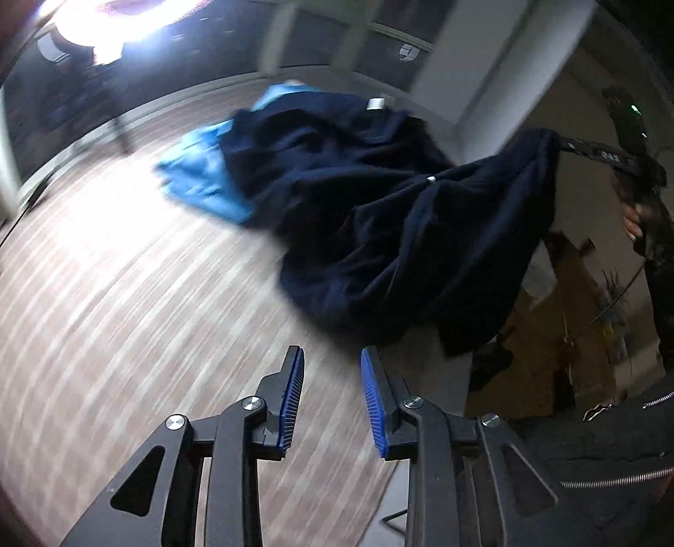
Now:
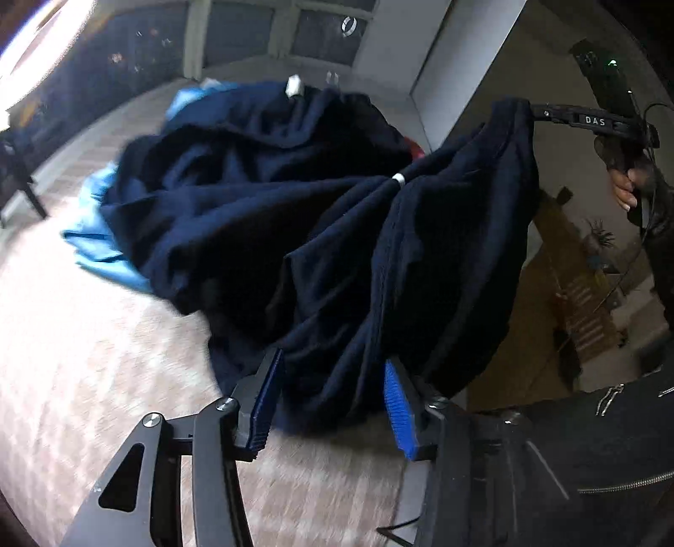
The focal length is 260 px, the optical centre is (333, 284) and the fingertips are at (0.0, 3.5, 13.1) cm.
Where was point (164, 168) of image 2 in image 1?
[276, 134]
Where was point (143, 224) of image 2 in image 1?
[263, 166]
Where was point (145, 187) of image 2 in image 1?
[259, 144]
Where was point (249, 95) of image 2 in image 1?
[341, 100]
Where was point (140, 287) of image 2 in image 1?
[231, 216]
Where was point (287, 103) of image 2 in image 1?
[372, 115]
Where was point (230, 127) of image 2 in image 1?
[329, 119]
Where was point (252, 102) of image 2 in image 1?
[345, 107]
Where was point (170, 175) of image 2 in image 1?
[283, 141]
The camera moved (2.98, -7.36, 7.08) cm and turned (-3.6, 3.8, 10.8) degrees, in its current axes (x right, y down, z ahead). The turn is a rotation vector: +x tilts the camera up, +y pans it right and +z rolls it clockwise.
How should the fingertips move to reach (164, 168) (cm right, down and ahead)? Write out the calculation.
Match in image 1: (276, 134)
Lens distortion: too large to triangulate
Depth ≈ 17.5 cm
Right of the camera ≈ -14.8 cm
Down from the camera ≈ -10.3 cm
Offset = (right, down, depth) − fingertips = (-14.8, -10.3, 17.5) − (0.0, 3.5, 13.1) = (-14.8, -13.8, 4.4) cm
Between the fingers? no
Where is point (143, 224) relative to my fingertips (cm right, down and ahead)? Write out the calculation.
Match in image 1: (263, 166)
Lens distortion: too large to triangulate
Depth ≈ 15.2 cm
Right of the camera ≈ -14.2 cm
Down from the camera ≈ -4.5 cm
Offset = (right, down, depth) − fingertips = (-14.2, -4.5, 15.2) − (0.0, 3.5, 13.1) = (-14.2, -8.0, 2.1) cm
Between the fingers? no
